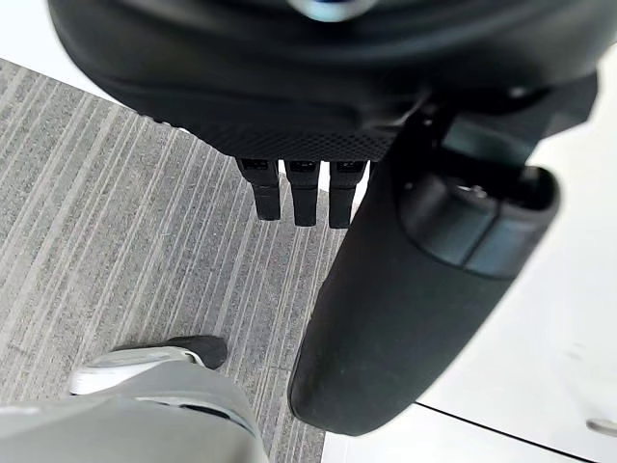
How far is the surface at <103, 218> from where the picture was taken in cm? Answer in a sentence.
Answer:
It's roughly 52.5 centimeters from the lens.
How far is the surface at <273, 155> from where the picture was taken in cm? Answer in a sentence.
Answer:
It's roughly 8.0 centimeters from the lens.
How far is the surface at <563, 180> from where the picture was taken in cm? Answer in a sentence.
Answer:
It's roughly 31.0 centimeters from the lens.
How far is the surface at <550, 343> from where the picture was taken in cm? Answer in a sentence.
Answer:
It's roughly 27.3 centimeters from the lens.
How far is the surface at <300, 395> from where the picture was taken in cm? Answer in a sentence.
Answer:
It's roughly 6.9 centimeters from the lens.
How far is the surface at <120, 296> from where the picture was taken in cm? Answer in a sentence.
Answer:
It's roughly 50.5 centimeters from the lens.
